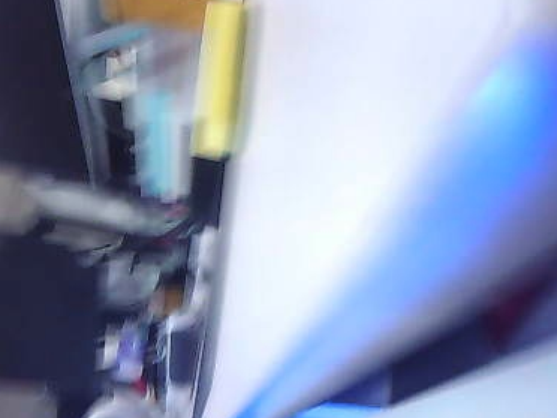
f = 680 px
1. At what distance from the camera does the sponge at column 220, row 75 appear in inches? Tell me briefly.
Close to 19.9in.
2. So how long's the sponge at column 220, row 75 in inches? Tell me briefly.
It comes to about 4.6in.
